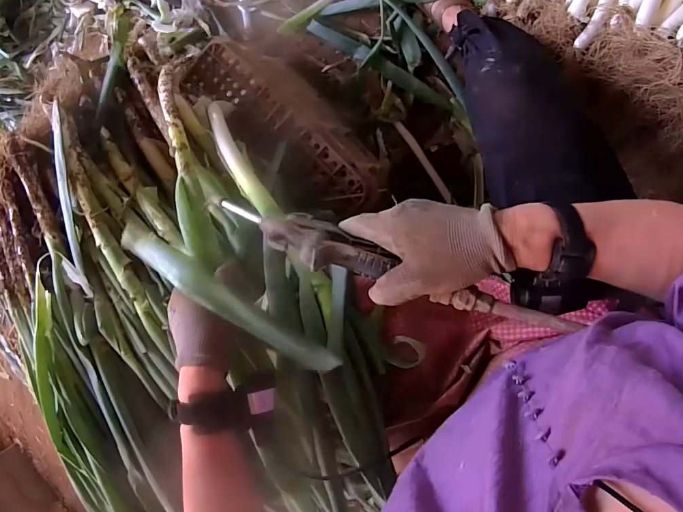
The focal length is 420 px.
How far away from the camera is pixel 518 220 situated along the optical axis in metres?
0.293

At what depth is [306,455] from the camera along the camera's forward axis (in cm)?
40.1

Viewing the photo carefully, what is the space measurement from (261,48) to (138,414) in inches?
32.31

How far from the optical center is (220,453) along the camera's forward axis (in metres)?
0.322

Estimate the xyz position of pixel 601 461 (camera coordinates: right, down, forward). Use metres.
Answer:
(0.143, 0.104, 0.172)

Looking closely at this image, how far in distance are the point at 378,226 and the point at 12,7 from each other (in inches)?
77.95

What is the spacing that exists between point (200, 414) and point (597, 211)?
0.371 m

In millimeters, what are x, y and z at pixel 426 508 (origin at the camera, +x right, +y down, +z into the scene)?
(66, 175, 252)

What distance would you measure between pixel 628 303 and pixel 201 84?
0.742 m

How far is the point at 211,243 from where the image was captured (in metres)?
0.460

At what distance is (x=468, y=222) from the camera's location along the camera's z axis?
0.302m

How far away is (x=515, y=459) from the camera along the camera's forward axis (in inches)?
8.93

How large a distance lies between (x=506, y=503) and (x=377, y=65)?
0.810 metres

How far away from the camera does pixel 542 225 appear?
0.932 ft

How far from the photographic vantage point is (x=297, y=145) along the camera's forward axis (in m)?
0.655

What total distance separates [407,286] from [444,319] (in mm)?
166

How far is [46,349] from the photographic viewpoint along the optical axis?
53.1 centimetres

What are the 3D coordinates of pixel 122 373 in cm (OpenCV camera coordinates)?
(-32.5, 17.6, 55.0)
